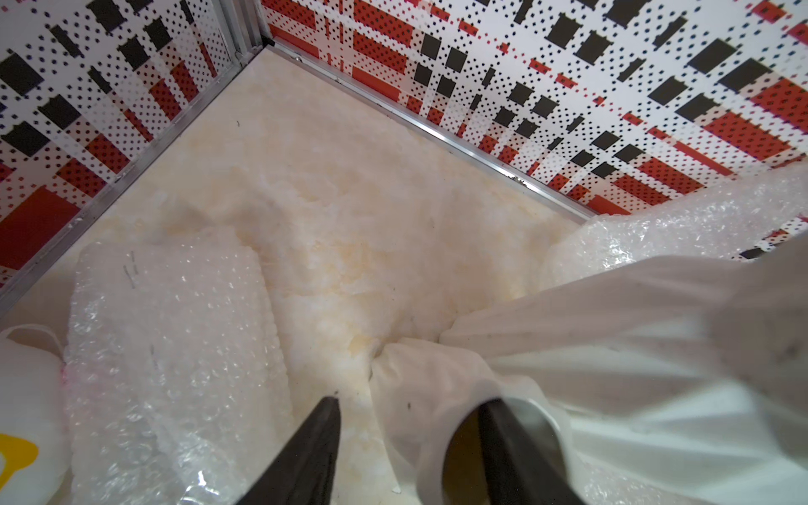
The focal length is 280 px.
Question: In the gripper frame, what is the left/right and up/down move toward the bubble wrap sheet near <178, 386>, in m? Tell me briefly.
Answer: The gripper should go 0.120 metres left and 0.039 metres down.

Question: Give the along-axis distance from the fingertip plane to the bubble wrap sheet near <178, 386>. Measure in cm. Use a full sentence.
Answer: Along the tool axis, the bubble wrap sheet near <178, 386> sits beyond the tool tip by 4.0 centimetres.

